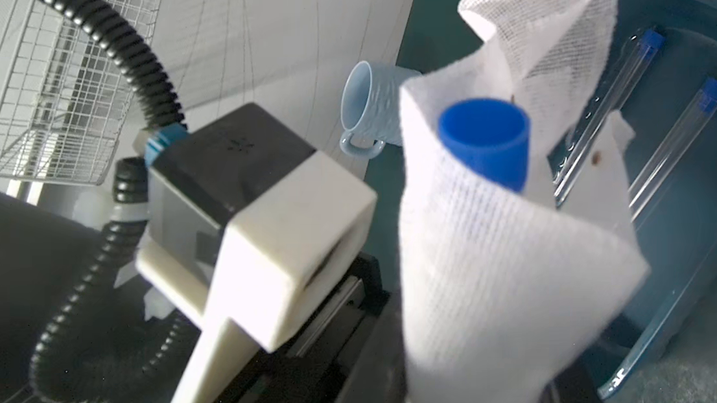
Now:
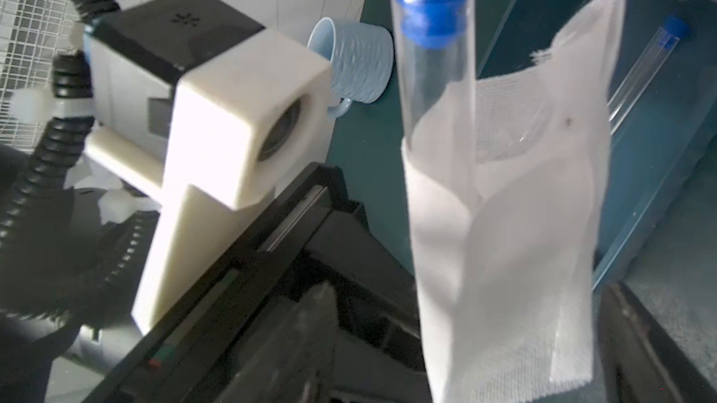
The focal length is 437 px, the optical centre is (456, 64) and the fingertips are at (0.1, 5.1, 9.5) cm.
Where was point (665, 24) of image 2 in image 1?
[705, 87]
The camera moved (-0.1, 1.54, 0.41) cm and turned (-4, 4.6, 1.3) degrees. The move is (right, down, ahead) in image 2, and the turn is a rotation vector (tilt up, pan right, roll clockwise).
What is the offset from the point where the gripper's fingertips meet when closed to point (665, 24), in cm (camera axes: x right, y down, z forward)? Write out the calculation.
In image 1: (705, 87)
Lens distortion: small, but non-square pixels can throw off triangulation
Depth ~ 30.5 cm
Right of the camera ~ 14.5 cm
Down from the camera ~ -2.6 cm
Offset = (right, down, depth) - fingertips = (14.5, -2.6, 30.5) - (0.1, 5.1, 9.5) = (14.4, -7.7, 21.0) cm
Between the fingers? no
